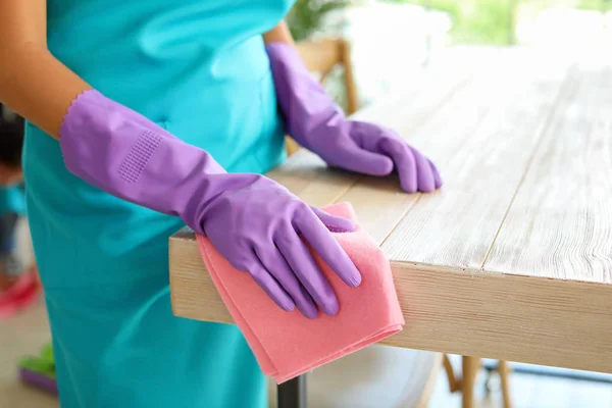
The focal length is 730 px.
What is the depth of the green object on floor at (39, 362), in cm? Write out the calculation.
Edge pixels: (19, 363), (54, 363)
True size ≈ 9.8 cm
Size in the image = 54 - 19 = 35 px
Depth = focal length × true size / size in the image = 730 × 9.8 / 35 = 204.4 cm
